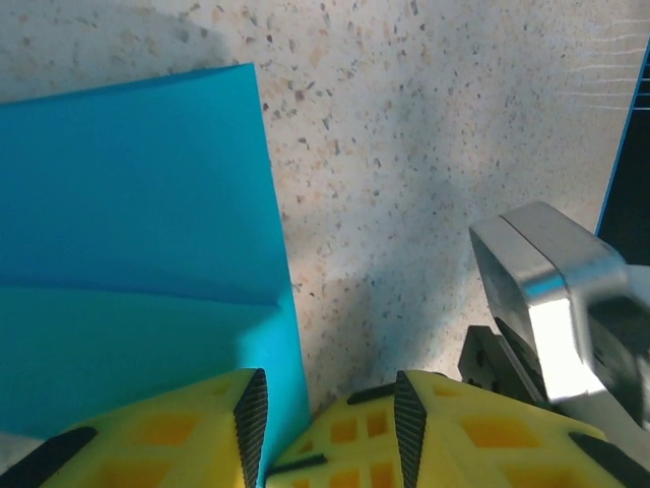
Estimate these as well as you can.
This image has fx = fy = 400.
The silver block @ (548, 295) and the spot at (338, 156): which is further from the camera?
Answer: the spot at (338, 156)
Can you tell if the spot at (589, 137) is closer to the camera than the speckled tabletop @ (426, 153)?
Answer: nope
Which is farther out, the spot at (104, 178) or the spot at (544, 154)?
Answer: the spot at (544, 154)
